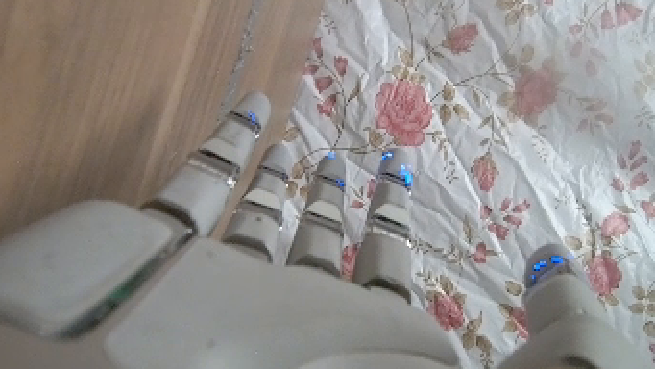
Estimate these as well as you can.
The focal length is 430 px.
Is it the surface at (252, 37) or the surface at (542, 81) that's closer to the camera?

The surface at (252, 37), it seems.

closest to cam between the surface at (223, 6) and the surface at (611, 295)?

The surface at (223, 6) is nearer the lens.

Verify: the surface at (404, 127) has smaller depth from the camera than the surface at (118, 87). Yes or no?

no

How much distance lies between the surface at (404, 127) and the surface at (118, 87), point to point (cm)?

approx 42.6 centimetres

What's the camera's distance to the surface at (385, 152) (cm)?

55.6 centimetres from the camera.

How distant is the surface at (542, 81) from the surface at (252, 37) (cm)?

About 41.0 centimetres.

